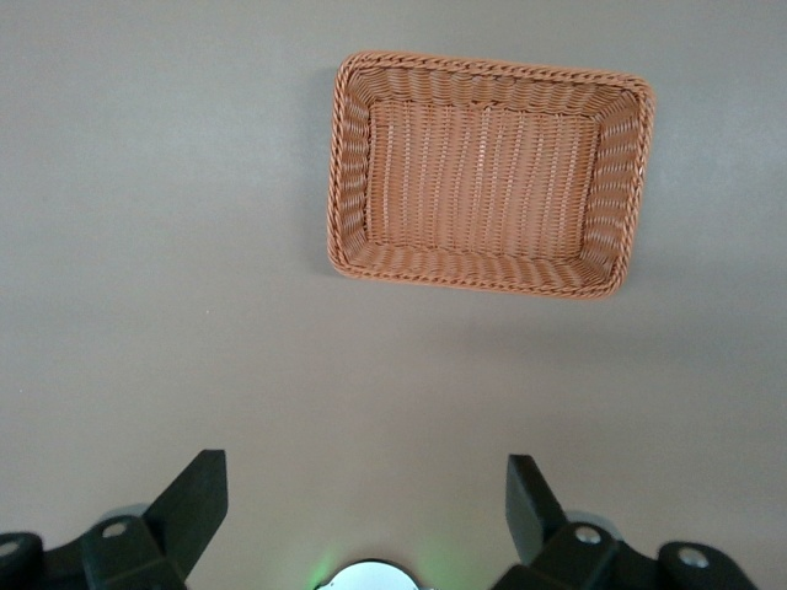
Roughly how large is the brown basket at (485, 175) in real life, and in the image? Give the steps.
Real size ≈ 34.2 cm
Edge pixels: (330, 161), (640, 189)
Apparent size = √((640 - 330)² + (189 - 161)²) = 311 px
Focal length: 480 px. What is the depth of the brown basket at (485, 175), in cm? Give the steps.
Depth = focal length · real size / apparent size = 480 · 34.2 / 311 = 52.8 cm
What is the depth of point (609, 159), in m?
0.553
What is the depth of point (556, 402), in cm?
65.1
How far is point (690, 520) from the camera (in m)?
0.686
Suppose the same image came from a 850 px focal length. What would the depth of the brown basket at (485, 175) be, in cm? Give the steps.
Depth = focal length · real size / apparent size = 850 · 34.2 / 311 = 93.5 cm
